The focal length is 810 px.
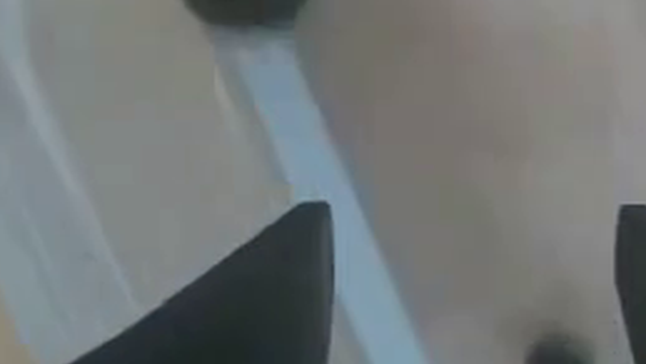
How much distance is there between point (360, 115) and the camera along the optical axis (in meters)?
0.168

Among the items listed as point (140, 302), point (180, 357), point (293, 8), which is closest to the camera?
point (180, 357)

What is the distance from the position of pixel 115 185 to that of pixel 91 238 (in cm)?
1.3

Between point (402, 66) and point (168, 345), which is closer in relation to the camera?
point (168, 345)

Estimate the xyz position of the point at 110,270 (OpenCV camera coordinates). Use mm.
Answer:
(-45, 18, 182)

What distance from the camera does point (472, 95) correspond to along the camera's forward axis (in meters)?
0.165

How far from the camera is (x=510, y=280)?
173mm

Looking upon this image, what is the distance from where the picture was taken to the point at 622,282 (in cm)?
10.4

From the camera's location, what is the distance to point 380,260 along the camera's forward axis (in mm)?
174

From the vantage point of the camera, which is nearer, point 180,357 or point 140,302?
point 180,357

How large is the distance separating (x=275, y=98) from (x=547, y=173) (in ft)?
0.193

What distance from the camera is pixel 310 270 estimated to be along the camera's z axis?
87mm

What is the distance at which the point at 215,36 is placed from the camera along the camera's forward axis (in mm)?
168

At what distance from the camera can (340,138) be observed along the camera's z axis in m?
0.170

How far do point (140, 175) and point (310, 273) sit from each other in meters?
0.097

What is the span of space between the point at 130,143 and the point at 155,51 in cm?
2.0

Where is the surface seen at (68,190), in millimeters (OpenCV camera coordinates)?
(-53, 1, 179)

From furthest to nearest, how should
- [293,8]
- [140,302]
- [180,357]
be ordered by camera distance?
[140,302] → [293,8] → [180,357]

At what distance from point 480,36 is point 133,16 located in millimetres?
71

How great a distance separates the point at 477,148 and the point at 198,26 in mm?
63

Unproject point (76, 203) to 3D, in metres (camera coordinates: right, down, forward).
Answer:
(-0.052, 0.004, 0.180)

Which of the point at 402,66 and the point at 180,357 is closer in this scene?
the point at 180,357

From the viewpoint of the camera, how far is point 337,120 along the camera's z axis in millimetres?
169
